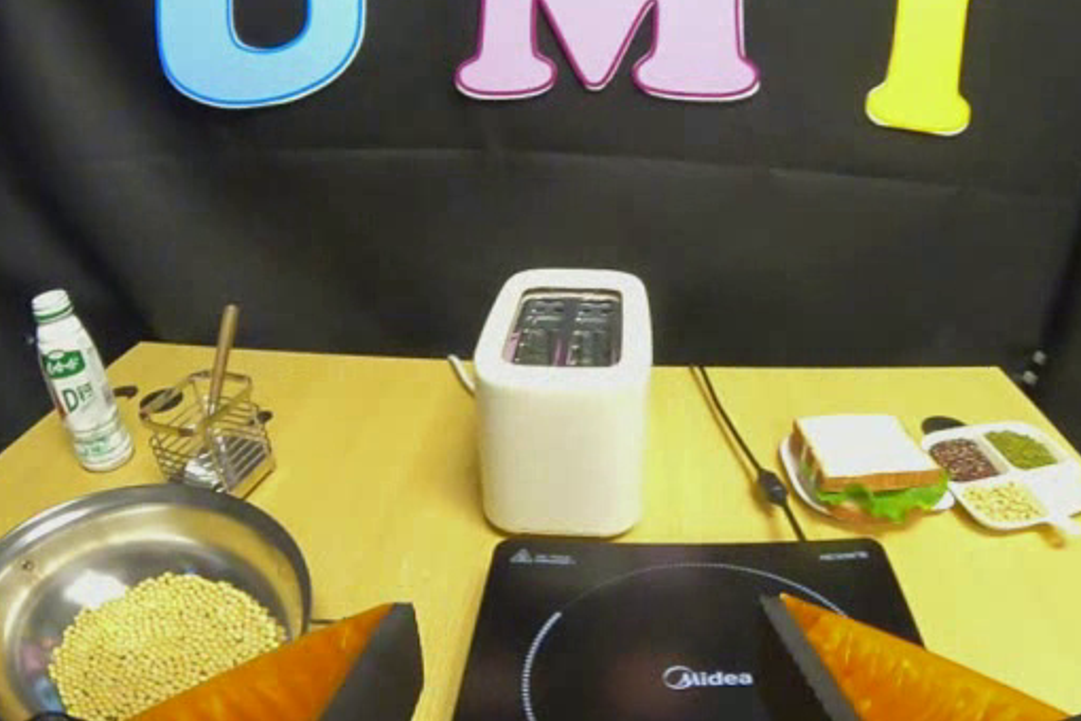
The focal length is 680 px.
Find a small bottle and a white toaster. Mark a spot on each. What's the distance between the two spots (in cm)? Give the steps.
Small bottle: pixel (68, 363), depth ≈ 48.1 cm
White toaster: pixel (558, 363), depth ≈ 47.3 cm
Offset across the image ≈ 44.5 cm
Depth offset = 48.1 - 47.3 = 0.8 cm
Straight-line distance = √(offset across the image² + depth offset²) = √(44.5² + 0.8²) = 44.5 cm
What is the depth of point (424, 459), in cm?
61.3
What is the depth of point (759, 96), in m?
0.792
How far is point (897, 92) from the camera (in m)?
0.787
